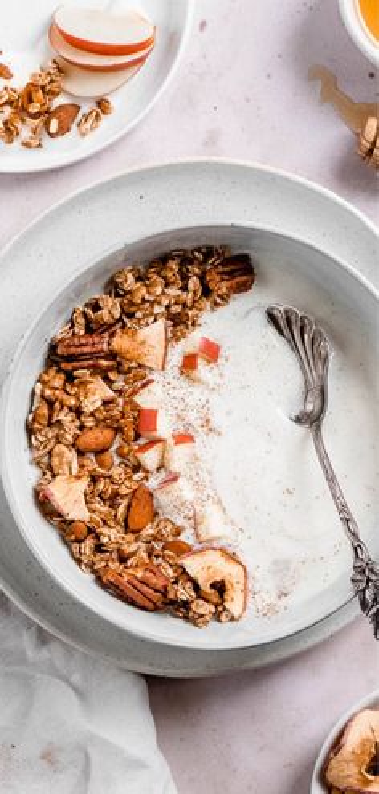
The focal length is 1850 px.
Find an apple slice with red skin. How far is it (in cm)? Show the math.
Location: (93, 56)
Edge pixels: (50, 44), (142, 63)
Size in the image = sqrt((142 - 50)^2 + (63 - 44)^2) = 94 px
Actual size ≈ 4.8 cm
Depth = focal length * actual size / size in the image = 1850 * 4.8 / 94 = 94.5 cm
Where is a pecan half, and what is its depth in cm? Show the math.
Location: (132, 589)
Edge pixels: (98, 573), (161, 605)
Size in the image = sqrt((161 - 98)^2 + (605 - 573)^2) = 71 px
Actual size ≈ 3.5 cm
Depth = focal length * actual size / size in the image = 1850 * 3.5 / 71 = 91.2 cm
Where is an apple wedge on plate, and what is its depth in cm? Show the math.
Location: (100, 48)
Edge pixels: (55, 52), (153, 42)
Size in the image = sqrt((153 - 55)^2 + (52 - 42)^2) = 99 px
Actual size ≈ 5.0 cm
Depth = focal length * actual size / size in the image = 1850 * 5.0 / 99 = 93.4 cm
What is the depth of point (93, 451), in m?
0.932
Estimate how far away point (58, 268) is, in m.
0.921
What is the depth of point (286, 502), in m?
0.940
